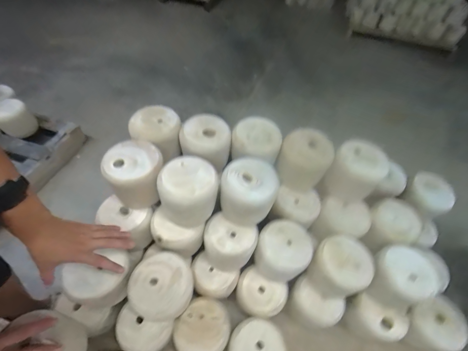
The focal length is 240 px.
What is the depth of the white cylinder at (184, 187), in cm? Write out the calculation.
Edges: (188, 155), (189, 227)
True span ≈ 17.7 cm
Span in the image = √((189 - 188)² + (227 - 155)²) = 72 px
Distance = focal length · true span / span in the image = 240 · 17.7 / 72 = 59.0 cm
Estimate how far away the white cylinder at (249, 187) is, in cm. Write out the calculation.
Edges: (249, 157), (249, 225)
True span ≈ 17.2 cm
Span in the image = 225 - 157 = 68 px
Distance = focal length · true span / span in the image = 240 · 17.2 / 68 = 60.7 cm
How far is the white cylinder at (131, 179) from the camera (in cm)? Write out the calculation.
Edges: (131, 140), (131, 208)
True span ≈ 17.7 cm
Span in the image = 208 - 140 = 68 px
Distance = focal length · true span / span in the image = 240 · 17.7 / 68 = 62.5 cm
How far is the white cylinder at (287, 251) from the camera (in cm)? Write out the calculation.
Edges: (283, 219), (284, 282)
True span ≈ 17.2 cm
Span in the image = √((284 - 283)² + (282 - 219)²) = 63 px
Distance = focal length · true span / span in the image = 240 · 17.2 / 63 = 65.5 cm
